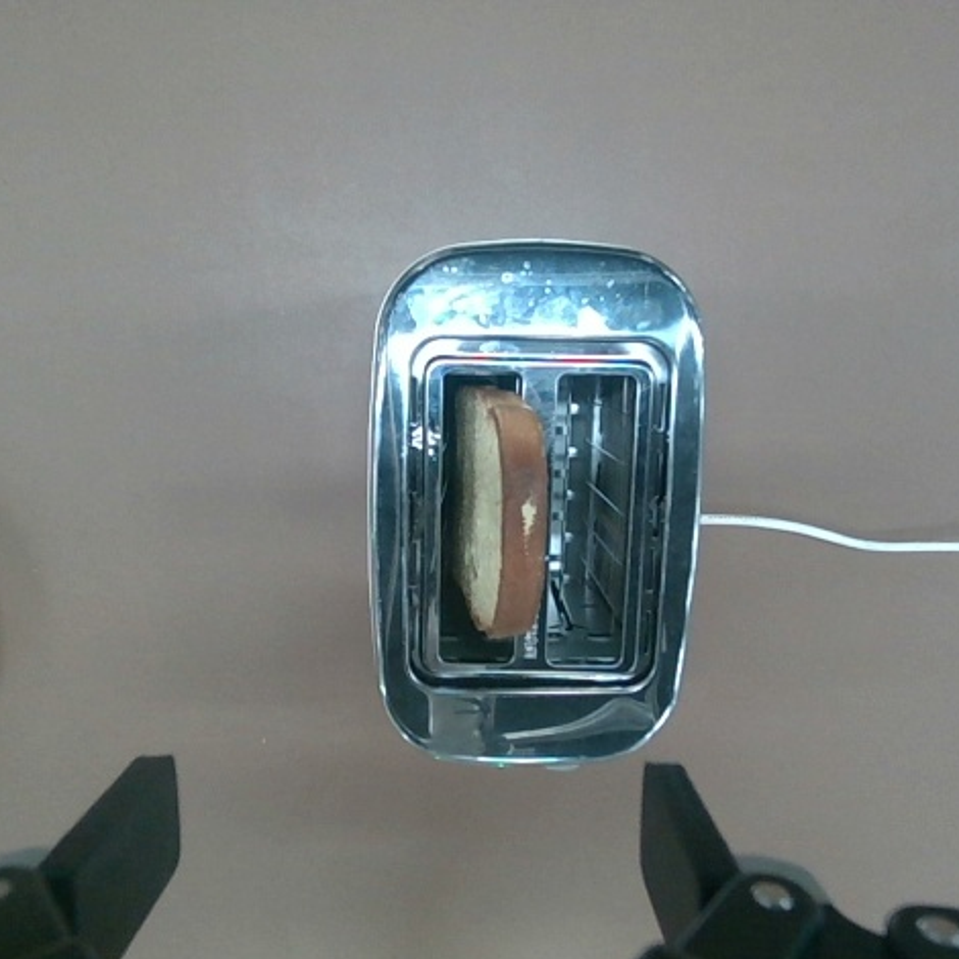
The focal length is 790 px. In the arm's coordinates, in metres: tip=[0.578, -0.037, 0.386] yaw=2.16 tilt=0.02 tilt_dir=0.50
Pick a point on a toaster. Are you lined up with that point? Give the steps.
Toaster: pixel (576, 327)
Spot straight below the gripper: (444, 553)
Gap right in the image ~ 0.061 m
Gap up in the image ~ 0.105 m
Image right, in the arm's axes = (cos(yaw), sin(yaw)) = (cos(2.16), sin(2.16)) = (-0.556, 0.831)
Image up, in the arm's axes = (-sin(yaw), cos(yaw)) = (-0.831, -0.556)
Move = gap right * image right + gap up * image up = 0.061 * (-0.556, 0.831) + 0.105 * (-0.831, -0.556) = (-0.121, -0.008) m
Target = tip + move = (0.578, -0.037) + (-0.121, -0.008) = (0.457, -0.045) m
Length of the move = sqrt((-0.121)**2 + (-0.008)**2) = 0.121 m
Lined up (within 0.02 m)? 0.121 >= 0.02, so no
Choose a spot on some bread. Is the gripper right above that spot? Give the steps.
Bread: pixel (498, 560)
Spot straight below the gripper: (444, 553)
Gap right in the image ~ 0.023 m
Gap up in the image ~ 0.010 m
Image right, in the arm's axes = (cos(yaw), sin(yaw)) = (cos(2.16), sin(2.16)) = (-0.556, 0.831)
Image up, in the arm's axes = (-sin(yaw), cos(yaw)) = (-0.831, -0.556)
Move = gap right * image right + gap up * image up = 0.023 * (-0.556, 0.831) + 0.010 * (-0.831, -0.556) = (-0.021, 0.014) m
Target = tip + move = (0.578, -0.037) + (-0.021, 0.014) = (0.557, -0.023) m
Length of the move = sqrt((-0.021)**2 + 0.014**2) = 0.025 m
Lined up (within 0.02 m)? 0.025 >= 0.02, so no
